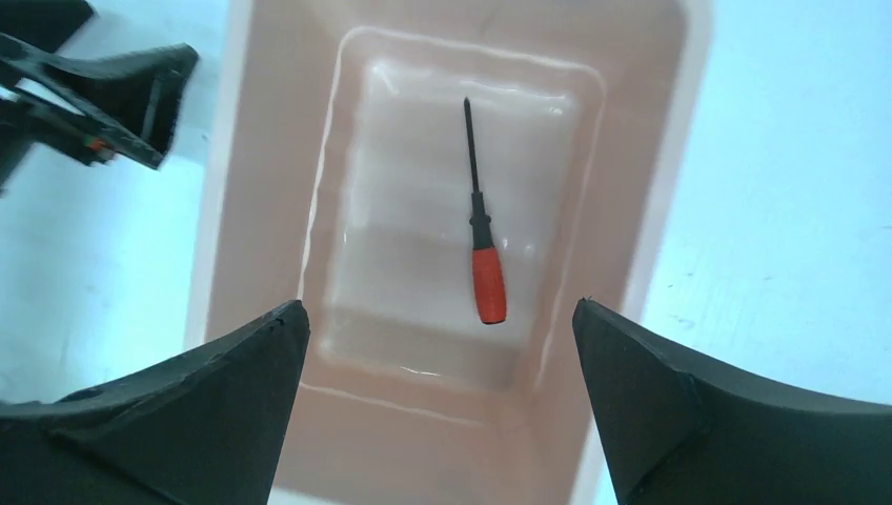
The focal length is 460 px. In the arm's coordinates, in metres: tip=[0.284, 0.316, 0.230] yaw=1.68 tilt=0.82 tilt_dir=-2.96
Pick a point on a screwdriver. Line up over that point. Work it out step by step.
Screwdriver: at (484, 257)
Where the gripper would land: (466, 263)
Gap right in the picture ≈ 0.014 m
Gap up in the picture ≈ 0.006 m
Picture right, in the arm's axes = (cos(yaw), sin(yaw)) = (cos(1.68), sin(1.68)) = (-0.109, 0.994)
Picture up, in the arm's axes = (-sin(yaw), cos(yaw)) = (-0.994, -0.109)
Move = gap right × picture right + gap up × picture up = 0.014 × (-0.109, 0.994) + 0.006 × (-0.994, -0.109) = (-0.007, 0.013) m
Target = tip + move = (0.284, 0.316) + (-0.007, 0.013) = (0.277, 0.329) m
Distance to move = √((-0.007)² + 0.013²) = 0.015 m
Already lined up (within 0.02 m)? 0.015 < 0.02, so yes
